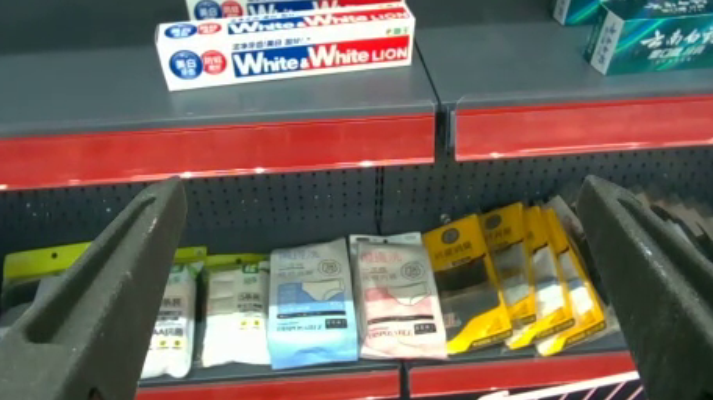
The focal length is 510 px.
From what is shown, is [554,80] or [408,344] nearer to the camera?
[554,80]

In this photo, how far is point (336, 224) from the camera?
850 millimetres

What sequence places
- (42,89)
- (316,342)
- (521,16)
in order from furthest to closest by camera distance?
(316,342)
(521,16)
(42,89)

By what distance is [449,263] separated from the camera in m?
0.804

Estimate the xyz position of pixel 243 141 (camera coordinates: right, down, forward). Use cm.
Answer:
(-8.6, -4.4, 38.4)

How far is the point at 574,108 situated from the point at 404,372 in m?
0.435

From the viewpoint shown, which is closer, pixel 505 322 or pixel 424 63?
pixel 424 63

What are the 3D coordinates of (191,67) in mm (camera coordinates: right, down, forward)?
(-132, -105, 406)

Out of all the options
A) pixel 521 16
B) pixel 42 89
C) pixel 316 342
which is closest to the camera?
pixel 42 89

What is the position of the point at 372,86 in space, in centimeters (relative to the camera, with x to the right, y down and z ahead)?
(1.2, -9.1, 41.6)

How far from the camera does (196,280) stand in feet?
2.586

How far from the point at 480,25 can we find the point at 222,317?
1.668ft

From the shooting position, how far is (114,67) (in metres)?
0.450

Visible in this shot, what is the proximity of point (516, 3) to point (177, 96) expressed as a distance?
1.211 feet

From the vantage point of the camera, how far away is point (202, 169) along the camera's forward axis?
388mm

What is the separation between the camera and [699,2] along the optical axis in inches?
17.14

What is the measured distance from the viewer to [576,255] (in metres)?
0.783

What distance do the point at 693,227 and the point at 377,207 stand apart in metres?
0.508

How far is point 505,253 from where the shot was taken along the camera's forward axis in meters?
0.801

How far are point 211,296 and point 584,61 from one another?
0.574m

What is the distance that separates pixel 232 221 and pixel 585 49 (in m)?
0.567

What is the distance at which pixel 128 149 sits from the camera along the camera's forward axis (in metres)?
0.379

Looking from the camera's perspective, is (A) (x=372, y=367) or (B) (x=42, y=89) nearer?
(B) (x=42, y=89)
